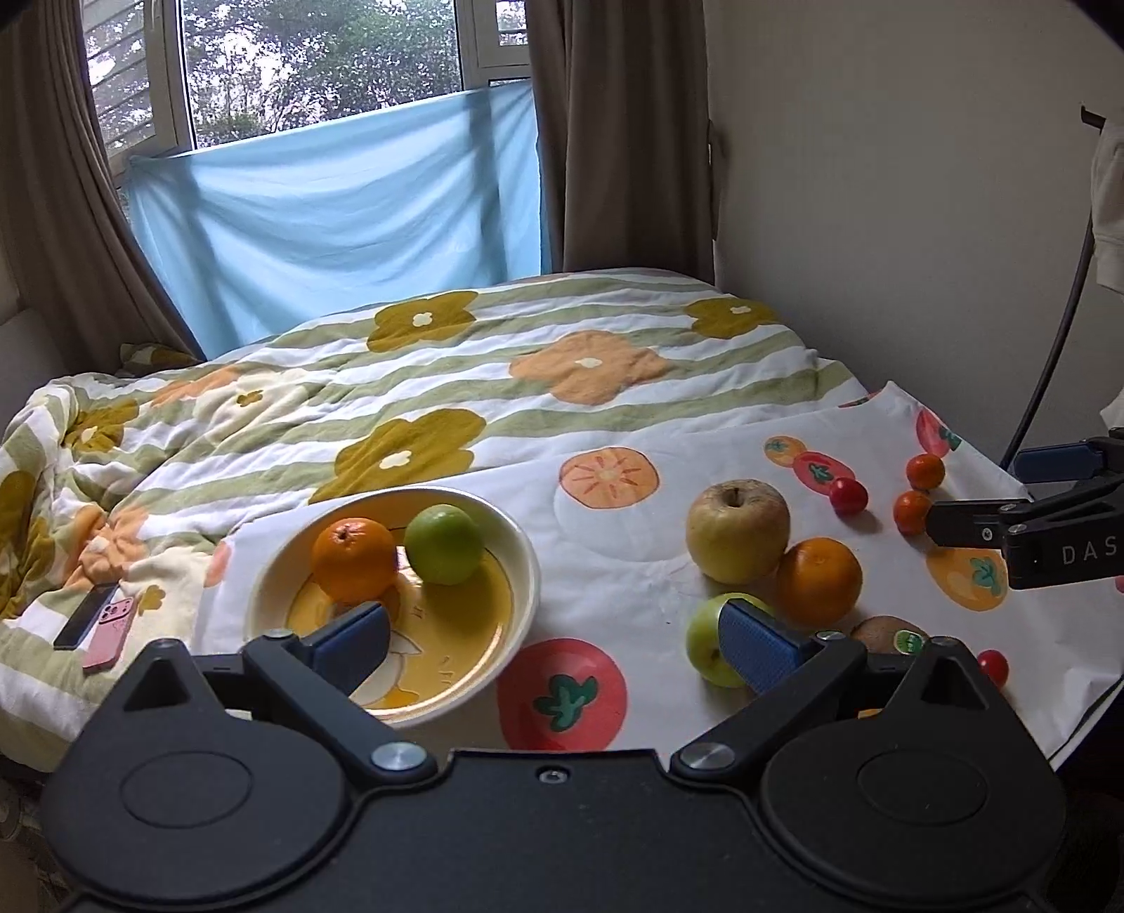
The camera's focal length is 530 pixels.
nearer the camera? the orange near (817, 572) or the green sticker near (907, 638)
green sticker
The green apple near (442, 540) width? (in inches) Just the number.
2.1
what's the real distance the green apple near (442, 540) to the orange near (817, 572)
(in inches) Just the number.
9.4
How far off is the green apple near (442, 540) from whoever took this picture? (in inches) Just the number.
13.0
